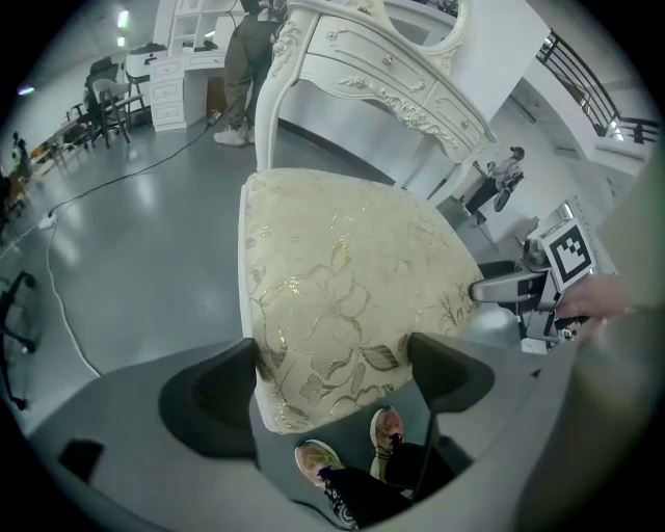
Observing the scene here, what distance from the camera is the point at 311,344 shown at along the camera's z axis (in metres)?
0.07

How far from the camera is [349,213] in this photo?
0.12 metres

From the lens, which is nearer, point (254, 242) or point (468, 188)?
point (254, 242)

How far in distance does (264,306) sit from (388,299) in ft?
0.24

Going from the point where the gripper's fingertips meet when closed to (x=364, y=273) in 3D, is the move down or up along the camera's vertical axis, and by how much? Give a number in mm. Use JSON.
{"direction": "up", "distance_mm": 47}

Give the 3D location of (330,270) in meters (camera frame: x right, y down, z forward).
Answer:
(-0.001, 0.005, 0.094)

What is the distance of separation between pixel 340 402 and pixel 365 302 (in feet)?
0.18

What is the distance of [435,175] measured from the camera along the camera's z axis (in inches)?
40.61

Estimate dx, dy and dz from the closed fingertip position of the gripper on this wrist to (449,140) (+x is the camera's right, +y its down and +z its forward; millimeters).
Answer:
(481, -568, 357)

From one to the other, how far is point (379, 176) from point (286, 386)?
150.7cm

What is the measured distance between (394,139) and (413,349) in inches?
54.34

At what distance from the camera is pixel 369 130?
0.99m

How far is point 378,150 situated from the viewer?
108.4 cm

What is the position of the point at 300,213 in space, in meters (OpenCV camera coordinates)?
(-0.023, -0.035, 0.108)

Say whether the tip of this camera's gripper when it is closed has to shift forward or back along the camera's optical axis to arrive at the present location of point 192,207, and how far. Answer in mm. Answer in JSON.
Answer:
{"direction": "forward", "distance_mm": 534}

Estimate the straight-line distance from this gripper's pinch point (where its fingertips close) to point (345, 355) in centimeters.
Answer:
3.8

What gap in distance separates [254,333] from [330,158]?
1535mm

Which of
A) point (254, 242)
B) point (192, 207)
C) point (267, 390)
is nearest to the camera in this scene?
point (267, 390)

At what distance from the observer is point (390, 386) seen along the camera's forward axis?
0.08m

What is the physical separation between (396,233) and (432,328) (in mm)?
78

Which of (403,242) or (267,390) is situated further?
(403,242)

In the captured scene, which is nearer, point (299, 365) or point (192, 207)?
point (299, 365)

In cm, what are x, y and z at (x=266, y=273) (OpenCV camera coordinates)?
(-3.7, 0.6, 8.4)

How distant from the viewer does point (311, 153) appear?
1.23 metres

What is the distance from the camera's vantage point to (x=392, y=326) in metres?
0.09

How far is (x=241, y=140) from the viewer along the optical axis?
3.084ft

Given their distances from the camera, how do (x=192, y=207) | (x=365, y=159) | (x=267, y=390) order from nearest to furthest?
(x=267, y=390) → (x=192, y=207) → (x=365, y=159)
